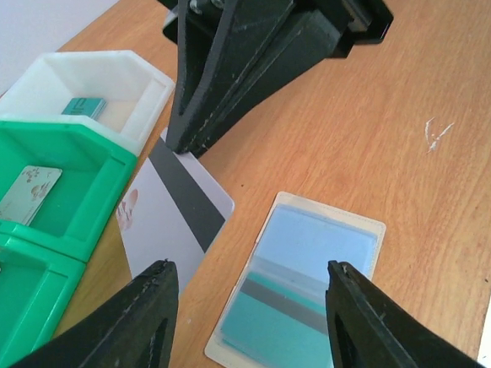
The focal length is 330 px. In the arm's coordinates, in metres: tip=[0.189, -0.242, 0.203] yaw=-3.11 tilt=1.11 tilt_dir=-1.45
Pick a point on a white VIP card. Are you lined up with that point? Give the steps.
White VIP card: pixel (172, 212)
Going straight down, the gripper lands at: (296, 361)
Error right in the image ~ -0.034 m
Error up in the image ~ 0.031 m
Image right, in the arm's axes = (cos(yaw), sin(yaw)) = (cos(-3.11), sin(-3.11)) = (-1.000, -0.032)
Image up, in the arm's axes = (-sin(yaw), cos(yaw)) = (0.032, -1.000)
Move = error right * image right + error up * image up = -0.034 * (-1.000, -0.032) + 0.031 * (0.032, -1.000) = (0.035, -0.030) m
Target = tip + move = (0.189, -0.242) + (0.035, -0.030) = (0.224, -0.272) m
Distance to move = sqrt(0.035**2 + (-0.030)**2) = 0.046 m
Lined up (within 0.02 m)? 0.046 >= 0.02, so no
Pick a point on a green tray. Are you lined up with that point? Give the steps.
Green tray: pixel (18, 143)
Going straight down, the gripper lands at: (296, 361)
Error right in the image ~ -0.304 m
Error up in the image ~ 0.216 m
Image right, in the arm's axes = (cos(yaw), sin(yaw)) = (cos(-3.11), sin(-3.11)) = (-1.000, -0.032)
Image up, in the arm's axes = (-sin(yaw), cos(yaw)) = (0.032, -1.000)
Move = error right * image right + error up * image up = -0.304 * (-1.000, -0.032) + 0.216 * (0.032, -1.000) = (0.311, -0.206) m
Target = tip + move = (0.189, -0.242) + (0.311, -0.206) = (0.500, -0.448) m
Distance to move = sqrt(0.311**2 + (-0.206)**2) = 0.373 m
Lined up (within 0.02 m)? 0.373 >= 0.02, so no
